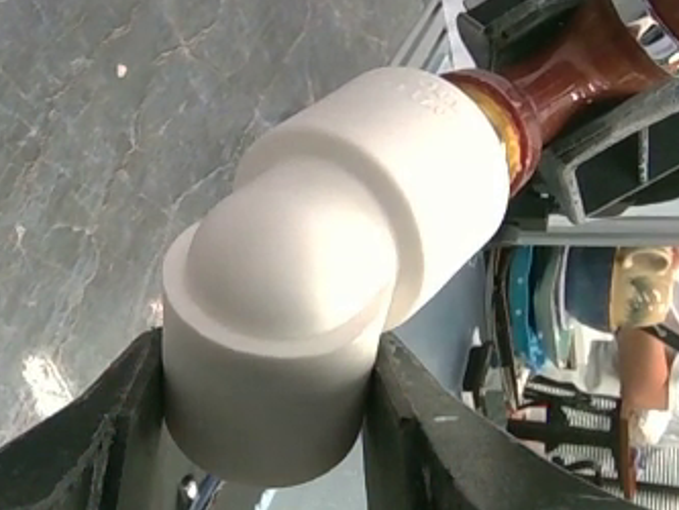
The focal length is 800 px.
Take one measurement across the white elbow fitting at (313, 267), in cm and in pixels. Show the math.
Actual span ≈ 7.4 cm
Endpoints: (189, 456), (439, 78)
Span in the image = √((439 - 189)² + (456 - 78)²) = 453 px
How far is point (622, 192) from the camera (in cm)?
24.0
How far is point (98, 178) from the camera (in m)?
0.360
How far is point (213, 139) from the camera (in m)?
0.446
